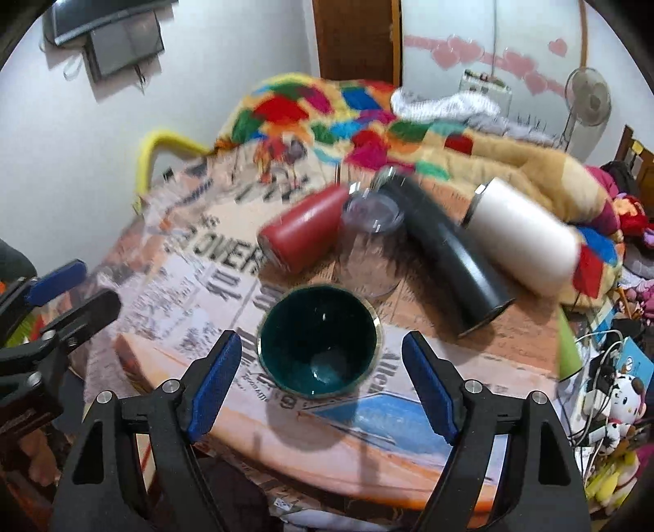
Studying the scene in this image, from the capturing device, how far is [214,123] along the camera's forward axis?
1.369 m

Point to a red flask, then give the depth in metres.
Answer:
(302,233), 0.245 metres

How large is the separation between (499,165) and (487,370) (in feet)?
1.714

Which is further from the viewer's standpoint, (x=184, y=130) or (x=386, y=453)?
(x=184, y=130)

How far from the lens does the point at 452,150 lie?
570mm

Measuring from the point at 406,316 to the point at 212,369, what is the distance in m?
0.198

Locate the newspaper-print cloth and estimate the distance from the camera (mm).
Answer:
(213, 262), 313 mm

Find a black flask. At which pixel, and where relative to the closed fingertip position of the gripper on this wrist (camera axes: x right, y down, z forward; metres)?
(445, 254), offset (0.110, -0.051, 0.074)

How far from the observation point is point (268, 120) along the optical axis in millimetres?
627

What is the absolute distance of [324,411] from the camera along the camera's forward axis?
0.194m

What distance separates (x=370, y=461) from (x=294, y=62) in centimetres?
276.8

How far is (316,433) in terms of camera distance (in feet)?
0.601

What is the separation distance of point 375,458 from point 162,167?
5.016ft

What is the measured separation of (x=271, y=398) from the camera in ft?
0.674

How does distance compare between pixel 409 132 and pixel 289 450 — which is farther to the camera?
pixel 409 132

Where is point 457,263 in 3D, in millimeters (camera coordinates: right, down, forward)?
(119, -6, 194)

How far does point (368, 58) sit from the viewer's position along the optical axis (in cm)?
183.7

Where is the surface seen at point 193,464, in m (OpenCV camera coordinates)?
(-0.031, 0.048, 0.044)

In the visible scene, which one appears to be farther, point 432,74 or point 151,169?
point 432,74

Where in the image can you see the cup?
(318,340)

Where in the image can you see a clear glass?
[370,242]

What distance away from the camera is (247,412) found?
0.654ft
